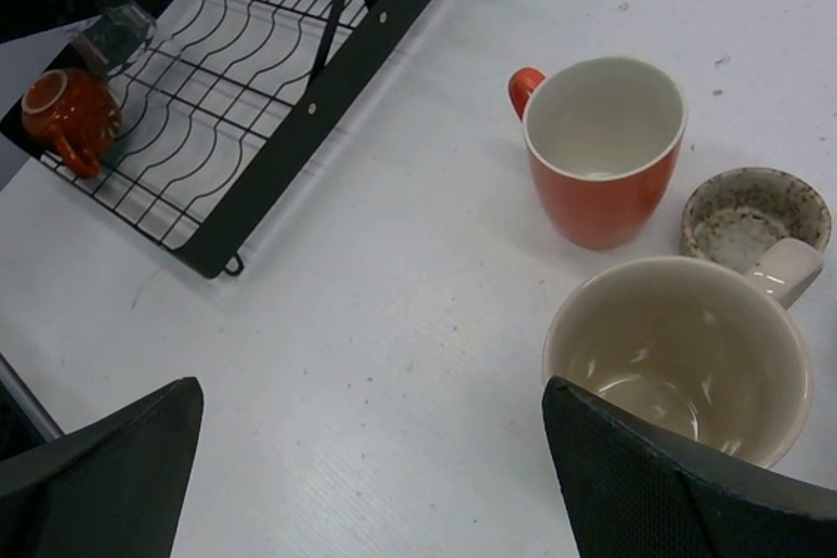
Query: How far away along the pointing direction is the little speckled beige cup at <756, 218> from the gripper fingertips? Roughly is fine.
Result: Approx. 19 centimetres.
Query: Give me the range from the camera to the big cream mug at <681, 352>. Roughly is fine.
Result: Approx. 28 centimetres.
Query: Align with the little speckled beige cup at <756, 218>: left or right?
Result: Right.
